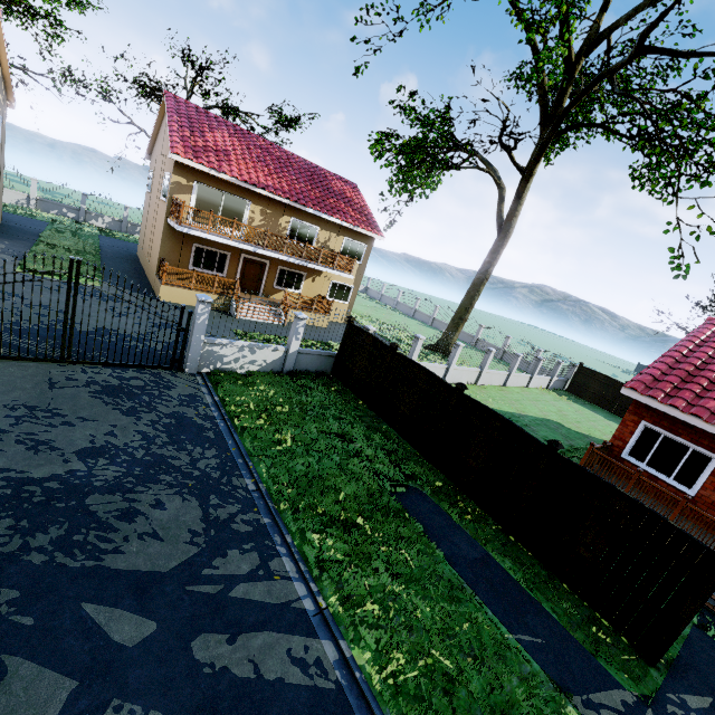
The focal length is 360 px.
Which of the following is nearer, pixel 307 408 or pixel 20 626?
pixel 20 626

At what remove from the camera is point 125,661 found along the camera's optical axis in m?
4.19

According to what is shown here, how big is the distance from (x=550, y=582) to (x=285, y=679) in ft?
19.2

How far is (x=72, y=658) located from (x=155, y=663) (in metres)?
0.89

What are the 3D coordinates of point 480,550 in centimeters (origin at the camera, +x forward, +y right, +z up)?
(783, 270, -422)

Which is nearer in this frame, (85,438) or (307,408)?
(85,438)

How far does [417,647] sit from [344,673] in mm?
1232

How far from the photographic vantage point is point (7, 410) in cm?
734

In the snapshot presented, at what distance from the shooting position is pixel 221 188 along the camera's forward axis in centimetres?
1892

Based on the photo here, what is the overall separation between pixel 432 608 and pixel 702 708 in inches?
181

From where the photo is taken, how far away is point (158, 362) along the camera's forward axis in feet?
37.8

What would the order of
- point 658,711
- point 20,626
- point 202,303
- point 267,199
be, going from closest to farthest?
point 20,626 → point 658,711 → point 202,303 → point 267,199

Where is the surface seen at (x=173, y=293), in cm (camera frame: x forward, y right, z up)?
(1788, -919, 321)

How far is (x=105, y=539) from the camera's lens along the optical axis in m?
5.48

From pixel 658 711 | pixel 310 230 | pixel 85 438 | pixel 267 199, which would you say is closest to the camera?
pixel 658 711

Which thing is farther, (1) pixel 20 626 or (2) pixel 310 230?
(2) pixel 310 230

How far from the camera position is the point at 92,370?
9.75 meters

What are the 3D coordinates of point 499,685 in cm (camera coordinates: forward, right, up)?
(520, 207, -477)

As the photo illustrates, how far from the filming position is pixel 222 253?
2027cm

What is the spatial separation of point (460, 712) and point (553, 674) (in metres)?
1.93

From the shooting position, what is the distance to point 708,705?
5945 mm

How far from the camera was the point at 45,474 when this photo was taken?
20.4 ft

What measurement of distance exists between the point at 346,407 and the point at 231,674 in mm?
8308
